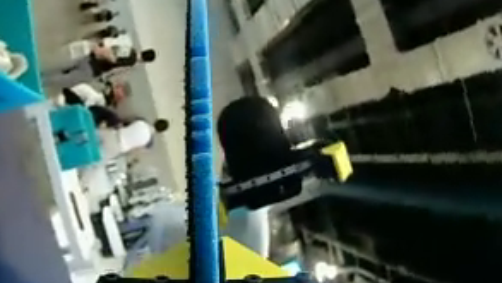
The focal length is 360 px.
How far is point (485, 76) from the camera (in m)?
3.674
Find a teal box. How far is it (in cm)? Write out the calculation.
Location: (81, 151)
Edge pixels: (68, 107), (82, 166)
Size in pixels = sqrt((82 - 68)^2 + (166 - 107)^2) = 61 px
Real size ≈ 27.5 cm
Depth = focal length * real size / size in pixels = 360 * 27.5 / 61 = 162.3 cm
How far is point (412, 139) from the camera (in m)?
4.915
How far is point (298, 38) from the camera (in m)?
7.046
